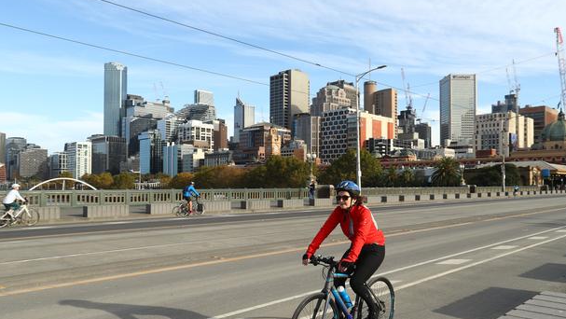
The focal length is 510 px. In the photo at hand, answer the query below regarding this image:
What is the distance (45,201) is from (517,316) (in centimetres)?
2428

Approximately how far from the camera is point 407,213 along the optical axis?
29.9m

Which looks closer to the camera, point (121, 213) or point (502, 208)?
point (121, 213)

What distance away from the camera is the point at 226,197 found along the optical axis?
112 feet

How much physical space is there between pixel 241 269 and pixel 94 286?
2935 millimetres

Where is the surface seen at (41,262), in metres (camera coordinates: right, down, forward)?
(-5.10, 2.18, 10.80)

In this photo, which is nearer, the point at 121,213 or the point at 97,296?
the point at 97,296

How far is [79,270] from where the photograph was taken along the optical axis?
952 cm

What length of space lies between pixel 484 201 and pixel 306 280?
147ft

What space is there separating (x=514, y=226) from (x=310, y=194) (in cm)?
2081

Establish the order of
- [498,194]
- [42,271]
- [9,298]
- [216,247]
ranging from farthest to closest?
1. [498,194]
2. [216,247]
3. [42,271]
4. [9,298]

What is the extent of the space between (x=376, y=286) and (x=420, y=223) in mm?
16798

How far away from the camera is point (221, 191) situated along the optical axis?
34.0 meters

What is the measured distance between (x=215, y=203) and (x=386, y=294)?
2586 centimetres

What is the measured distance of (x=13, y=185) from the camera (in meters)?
20.2

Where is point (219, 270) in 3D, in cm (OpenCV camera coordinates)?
(-127, 221, 1019)

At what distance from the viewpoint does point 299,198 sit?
135 ft

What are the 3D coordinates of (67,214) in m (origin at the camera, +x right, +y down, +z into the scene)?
(-10.86, 2.75, 25.78)

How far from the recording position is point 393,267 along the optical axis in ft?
35.0

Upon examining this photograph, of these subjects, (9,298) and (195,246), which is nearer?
(9,298)

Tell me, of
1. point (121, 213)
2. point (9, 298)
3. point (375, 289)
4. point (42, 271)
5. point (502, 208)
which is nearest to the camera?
point (375, 289)

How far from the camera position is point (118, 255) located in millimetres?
11919

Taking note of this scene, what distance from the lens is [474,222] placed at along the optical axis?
23.1m
